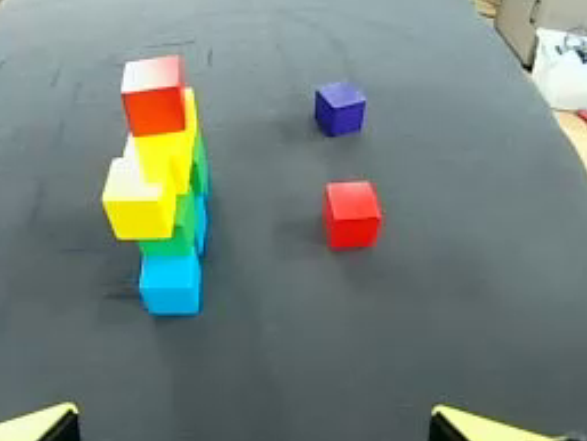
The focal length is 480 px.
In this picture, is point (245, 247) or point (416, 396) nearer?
point (416, 396)

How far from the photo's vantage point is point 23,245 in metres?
0.31

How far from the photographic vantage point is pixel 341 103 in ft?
1.20

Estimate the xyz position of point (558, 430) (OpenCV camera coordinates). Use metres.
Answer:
(0.160, 0.122, 0.235)

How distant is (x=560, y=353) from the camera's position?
26.8 cm

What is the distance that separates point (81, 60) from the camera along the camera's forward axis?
46.4 cm

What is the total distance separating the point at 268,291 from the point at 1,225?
0.21m

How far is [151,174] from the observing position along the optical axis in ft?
0.76

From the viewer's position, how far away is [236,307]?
0.936 feet

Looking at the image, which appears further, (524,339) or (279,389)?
(524,339)

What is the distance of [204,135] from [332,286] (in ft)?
0.56

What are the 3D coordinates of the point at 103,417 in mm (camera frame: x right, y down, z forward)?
(-104, 109, 236)

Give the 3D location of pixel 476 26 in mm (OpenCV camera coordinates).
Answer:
(233, -244, 540)

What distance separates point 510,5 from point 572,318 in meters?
2.16

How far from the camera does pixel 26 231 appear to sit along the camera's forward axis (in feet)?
1.03

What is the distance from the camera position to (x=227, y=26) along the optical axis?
1.665 feet

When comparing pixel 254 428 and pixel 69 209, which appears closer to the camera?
pixel 254 428

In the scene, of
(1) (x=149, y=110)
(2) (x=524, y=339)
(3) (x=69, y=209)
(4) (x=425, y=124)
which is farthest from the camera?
(4) (x=425, y=124)

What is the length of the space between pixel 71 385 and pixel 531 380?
0.28 m

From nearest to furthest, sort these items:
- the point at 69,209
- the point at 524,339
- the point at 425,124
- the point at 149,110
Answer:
the point at 149,110 → the point at 524,339 → the point at 69,209 → the point at 425,124

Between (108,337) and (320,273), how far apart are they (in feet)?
0.45

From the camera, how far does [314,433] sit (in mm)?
237

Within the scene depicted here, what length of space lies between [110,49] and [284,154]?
260 mm
